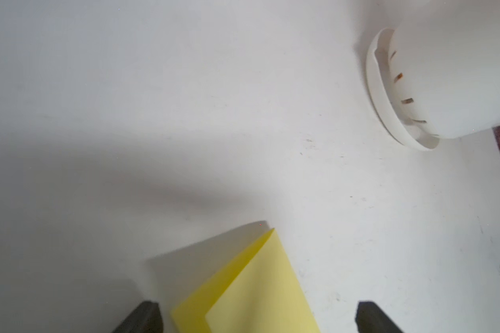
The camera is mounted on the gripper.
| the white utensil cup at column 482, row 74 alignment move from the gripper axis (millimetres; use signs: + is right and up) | [+149, +56] |
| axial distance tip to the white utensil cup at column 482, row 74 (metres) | 0.122 |
